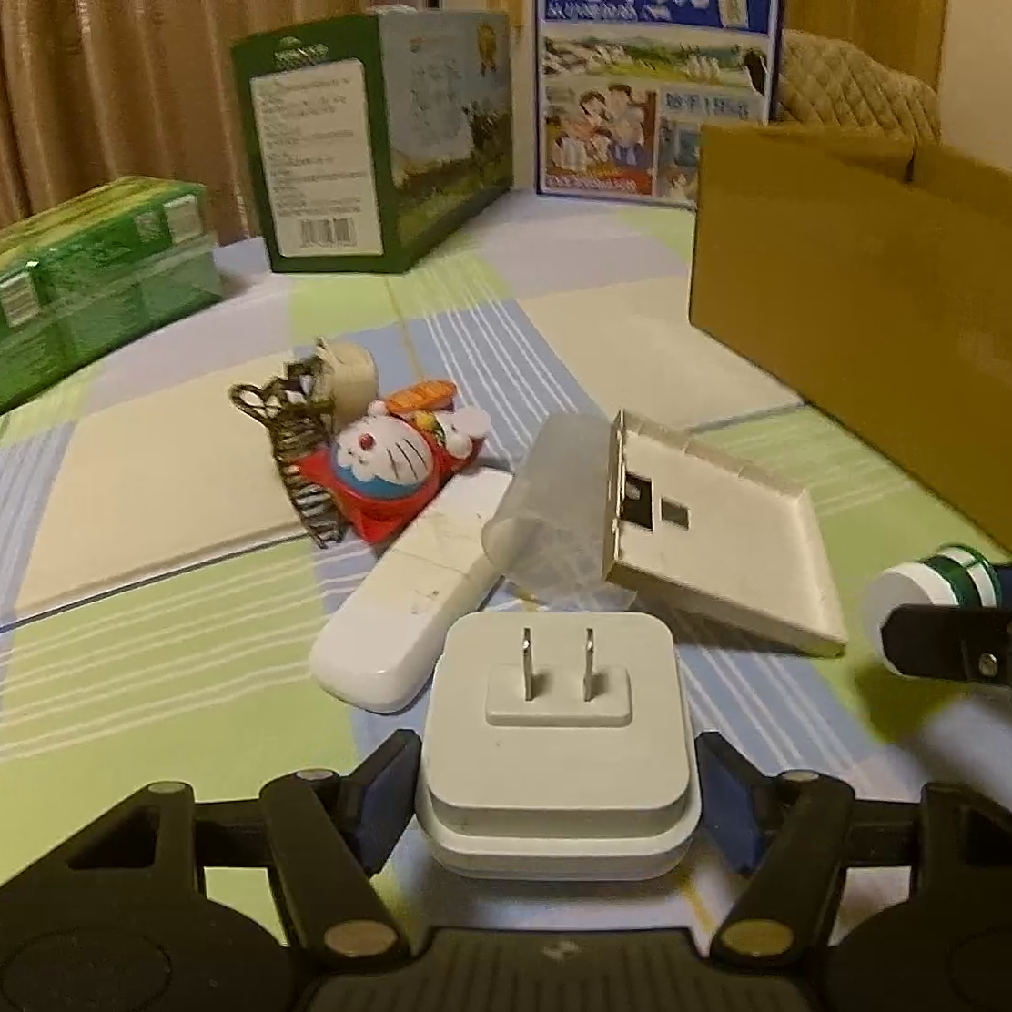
Test: the white two-pin plug adapter at (x=560, y=737) width greater than 4 inches? Answer: no
Which is the far one, the green milk carton at (x=378, y=121) or the white two-pin plug adapter at (x=560, y=737)? Use a full sentence. Answer: In terms of distance to the camera, between the green milk carton at (x=378, y=121) and the white two-pin plug adapter at (x=560, y=737) the larger belongs to the green milk carton.
